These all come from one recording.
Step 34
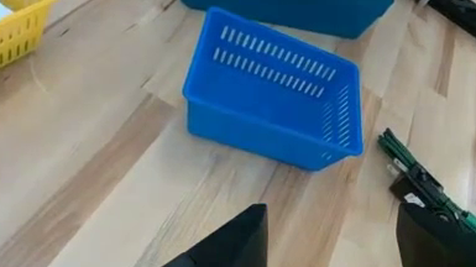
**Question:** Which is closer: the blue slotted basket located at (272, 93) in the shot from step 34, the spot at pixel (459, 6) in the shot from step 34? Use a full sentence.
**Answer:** For the blue slotted basket located at (272, 93) in the shot from step 34 versus the spot at pixel (459, 6) in the shot from step 34, closer to the camera is the blue slotted basket located at (272, 93) in the shot from step 34.

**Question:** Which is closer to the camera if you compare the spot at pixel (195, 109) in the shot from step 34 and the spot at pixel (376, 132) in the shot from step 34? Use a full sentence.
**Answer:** Of the spot at pixel (195, 109) in the shot from step 34 and the spot at pixel (376, 132) in the shot from step 34, the one in front from the camera's view is the spot at pixel (195, 109) in the shot from step 34.

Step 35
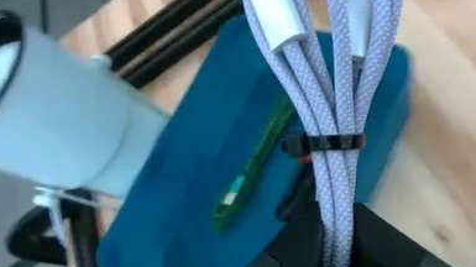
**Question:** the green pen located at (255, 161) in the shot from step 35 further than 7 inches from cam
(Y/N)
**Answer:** Y

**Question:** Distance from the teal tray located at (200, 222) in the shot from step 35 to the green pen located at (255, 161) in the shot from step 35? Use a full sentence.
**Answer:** The teal tray located at (200, 222) in the shot from step 35 lies at a distance from the green pen located at (255, 161) in the shot from step 35 of about 3.2 inches.

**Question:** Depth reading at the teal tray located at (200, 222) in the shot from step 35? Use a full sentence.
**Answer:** Along the camera's viewing axis, the teal tray located at (200, 222) in the shot from step 35 is 15.4 inches out.

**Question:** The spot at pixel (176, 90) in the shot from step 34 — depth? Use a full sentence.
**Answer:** The spot at pixel (176, 90) in the shot from step 34 sits 14.8 inches from the camera.

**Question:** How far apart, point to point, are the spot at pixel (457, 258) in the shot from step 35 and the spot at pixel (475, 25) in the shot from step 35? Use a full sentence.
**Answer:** Going straight from the spot at pixel (457, 258) in the shot from step 35 to the spot at pixel (475, 25) in the shot from step 35 covers 8.0 inches.

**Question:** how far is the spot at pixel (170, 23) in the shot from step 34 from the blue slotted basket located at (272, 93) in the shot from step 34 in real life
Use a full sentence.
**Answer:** Measured in 3D, the distance from the blue slotted basket located at (272, 93) in the shot from step 34 to the spot at pixel (170, 23) in the shot from step 34 is 4.9 inches.

